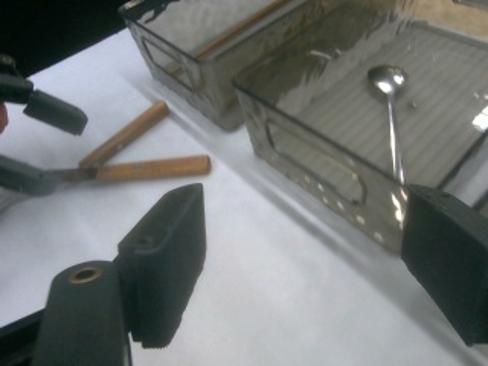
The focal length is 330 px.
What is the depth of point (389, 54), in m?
0.346
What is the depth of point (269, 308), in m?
0.211
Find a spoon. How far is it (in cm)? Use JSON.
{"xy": [388, 77], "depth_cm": 31.4}
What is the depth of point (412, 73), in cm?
32.3
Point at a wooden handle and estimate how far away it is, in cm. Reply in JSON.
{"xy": [151, 116], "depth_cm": 32.0}
